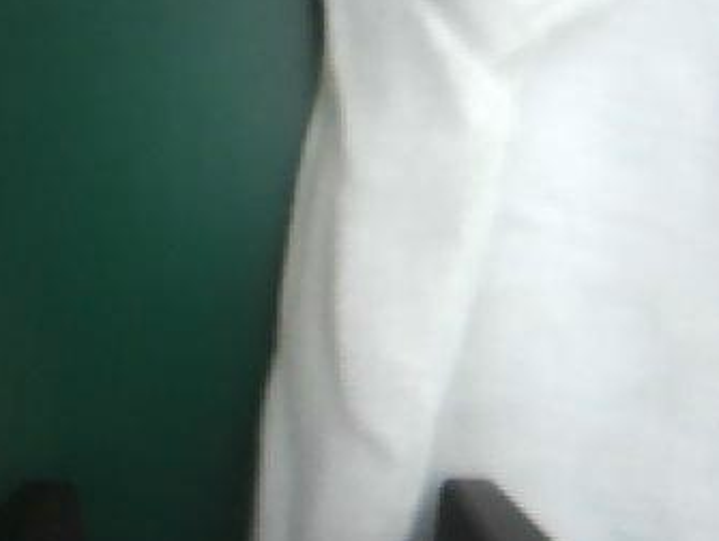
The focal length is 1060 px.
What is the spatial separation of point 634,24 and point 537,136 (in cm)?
1.8

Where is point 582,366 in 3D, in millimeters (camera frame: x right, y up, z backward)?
(27, -12, -133)

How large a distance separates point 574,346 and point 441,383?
2.0 cm

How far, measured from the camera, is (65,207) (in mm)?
126

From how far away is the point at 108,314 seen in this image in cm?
12.6

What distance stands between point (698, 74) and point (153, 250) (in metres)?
0.069

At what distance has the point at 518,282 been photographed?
131 millimetres

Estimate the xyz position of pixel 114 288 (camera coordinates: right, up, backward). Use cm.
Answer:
(-2.9, -0.2, -12.6)

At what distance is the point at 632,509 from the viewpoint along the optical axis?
5.26 inches

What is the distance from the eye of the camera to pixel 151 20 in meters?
0.127

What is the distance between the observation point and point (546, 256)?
0.131m

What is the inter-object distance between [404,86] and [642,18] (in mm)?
32

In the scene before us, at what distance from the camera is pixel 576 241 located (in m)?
0.132

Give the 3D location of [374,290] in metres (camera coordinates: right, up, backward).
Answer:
(0.002, -0.002, -0.120)

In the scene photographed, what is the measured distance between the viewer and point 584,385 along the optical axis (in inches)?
5.24

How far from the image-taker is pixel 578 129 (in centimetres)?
13.1

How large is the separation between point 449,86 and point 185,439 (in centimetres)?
5.1

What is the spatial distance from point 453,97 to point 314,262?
0.024m
